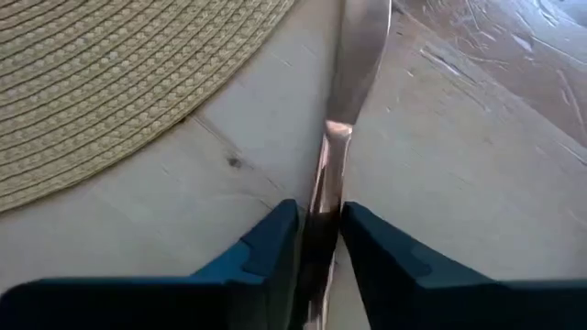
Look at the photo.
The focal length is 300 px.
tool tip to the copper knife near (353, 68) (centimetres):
5.5
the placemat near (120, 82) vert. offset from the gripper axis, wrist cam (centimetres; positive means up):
4.7
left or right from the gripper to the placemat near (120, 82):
left
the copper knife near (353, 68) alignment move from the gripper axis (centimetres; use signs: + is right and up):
(1.1, 5.1)
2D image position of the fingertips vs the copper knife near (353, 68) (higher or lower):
lower
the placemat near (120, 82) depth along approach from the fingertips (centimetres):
0.8
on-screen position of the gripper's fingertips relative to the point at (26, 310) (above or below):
above
